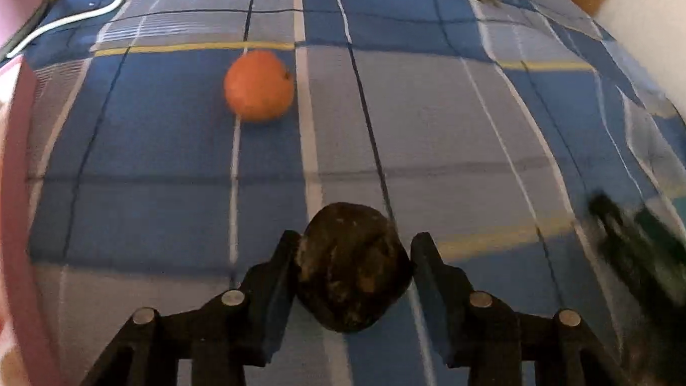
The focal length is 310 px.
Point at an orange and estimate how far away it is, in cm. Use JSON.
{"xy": [258, 85], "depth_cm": 14.6}
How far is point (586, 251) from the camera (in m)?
0.160
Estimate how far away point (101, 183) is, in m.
0.124
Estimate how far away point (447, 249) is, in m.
0.147
